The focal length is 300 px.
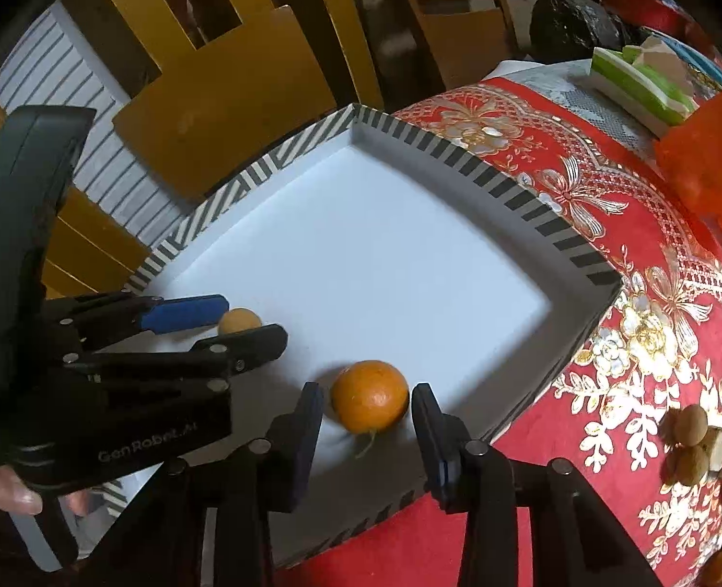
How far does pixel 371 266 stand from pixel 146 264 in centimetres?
17.4

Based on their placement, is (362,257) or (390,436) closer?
(390,436)

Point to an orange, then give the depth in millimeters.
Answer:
(370, 396), 105 millimeters

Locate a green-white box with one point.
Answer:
(638,89)

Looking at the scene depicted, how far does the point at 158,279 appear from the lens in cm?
20.1

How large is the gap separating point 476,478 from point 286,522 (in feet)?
0.37

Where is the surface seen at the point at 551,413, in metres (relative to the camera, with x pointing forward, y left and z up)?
(0.111, -0.092, -0.056)

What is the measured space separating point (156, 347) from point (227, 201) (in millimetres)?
127

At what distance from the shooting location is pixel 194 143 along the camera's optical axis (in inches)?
17.16

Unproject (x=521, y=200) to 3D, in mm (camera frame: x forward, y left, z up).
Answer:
(131, -82, 49)

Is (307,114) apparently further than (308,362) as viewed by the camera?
Yes

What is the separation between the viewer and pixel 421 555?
9.5cm

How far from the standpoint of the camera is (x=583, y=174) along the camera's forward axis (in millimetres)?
167

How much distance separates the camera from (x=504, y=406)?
114 millimetres

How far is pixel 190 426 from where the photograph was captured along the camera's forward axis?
6.8 centimetres

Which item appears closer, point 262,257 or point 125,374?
point 125,374

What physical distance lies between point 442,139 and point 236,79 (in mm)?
476

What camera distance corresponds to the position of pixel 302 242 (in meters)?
0.19

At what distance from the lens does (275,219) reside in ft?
0.68
